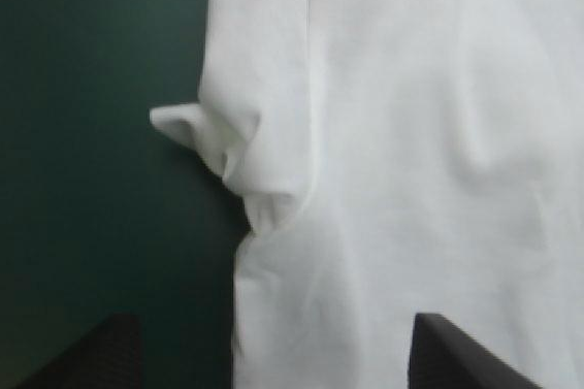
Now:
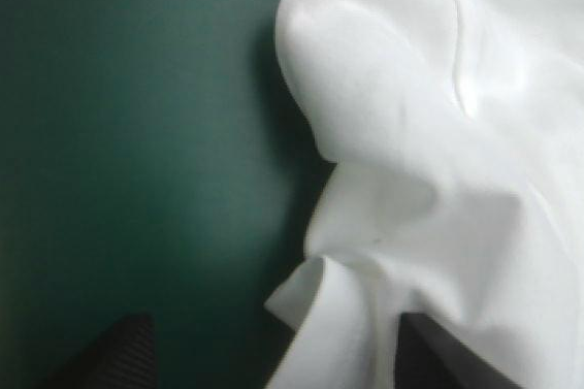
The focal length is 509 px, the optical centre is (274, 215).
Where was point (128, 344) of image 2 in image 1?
on the gripper
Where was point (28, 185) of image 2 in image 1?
out of view
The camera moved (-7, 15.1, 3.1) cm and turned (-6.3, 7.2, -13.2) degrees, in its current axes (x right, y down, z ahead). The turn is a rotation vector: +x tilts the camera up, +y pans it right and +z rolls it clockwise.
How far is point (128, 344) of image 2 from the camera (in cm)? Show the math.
Match in image 1: it moves with the camera, so can't triangulate
Depth by eye: about 10.0 cm
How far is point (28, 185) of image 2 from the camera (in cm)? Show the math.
Match in image 1: out of view, so can't triangulate
Depth by eye: about 13.2 cm
